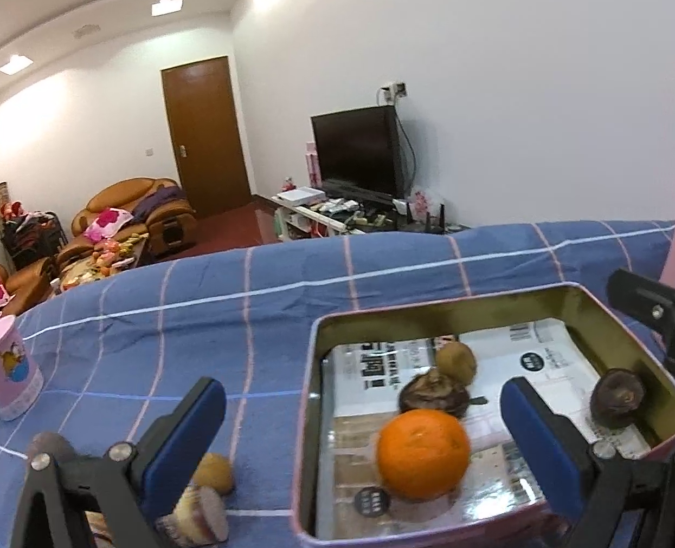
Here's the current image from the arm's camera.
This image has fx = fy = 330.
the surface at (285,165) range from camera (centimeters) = 304.5
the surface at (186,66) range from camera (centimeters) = 326.5
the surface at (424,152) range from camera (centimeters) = 142.7
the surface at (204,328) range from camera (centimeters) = 26.7
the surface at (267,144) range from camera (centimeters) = 332.8
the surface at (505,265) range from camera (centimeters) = 24.8
